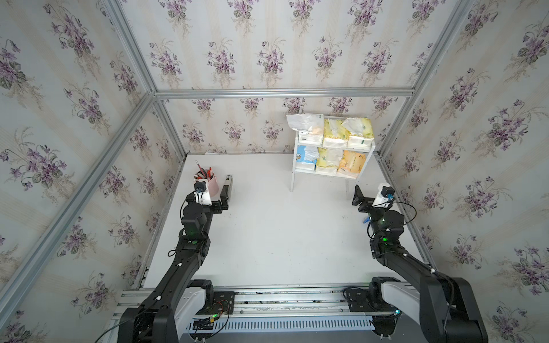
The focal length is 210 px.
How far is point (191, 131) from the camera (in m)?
1.141
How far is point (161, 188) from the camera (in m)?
1.017
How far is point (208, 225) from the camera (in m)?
0.680
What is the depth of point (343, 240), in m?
0.899
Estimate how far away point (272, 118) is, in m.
1.107
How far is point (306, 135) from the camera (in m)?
0.776
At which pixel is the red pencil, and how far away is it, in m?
(202, 169), 0.992 m
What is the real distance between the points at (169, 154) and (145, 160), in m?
0.204
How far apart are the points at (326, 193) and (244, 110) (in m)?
0.589
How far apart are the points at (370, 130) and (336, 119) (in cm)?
13.4
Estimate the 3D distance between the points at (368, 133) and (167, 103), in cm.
91.4
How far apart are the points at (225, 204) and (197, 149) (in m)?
0.614
